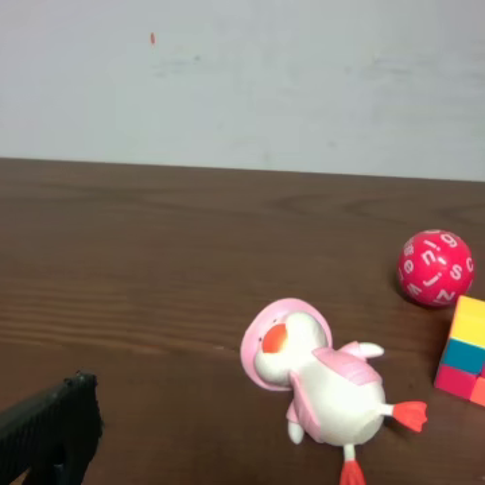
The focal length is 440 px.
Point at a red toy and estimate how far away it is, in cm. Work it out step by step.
Location: (435, 263)
Opposite edges: (398, 268), (473, 268)
Span in the image = 473 - 398 = 75 px
Physical span ≈ 5.9 cm
Distance = focal length * physical span / span in the image = 440 * 5.9 / 75 = 34.6 cm
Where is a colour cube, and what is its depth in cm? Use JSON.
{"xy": [482, 369], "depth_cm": 27.8}
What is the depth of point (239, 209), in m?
0.513
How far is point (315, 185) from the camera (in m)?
0.579
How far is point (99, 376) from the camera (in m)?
0.301
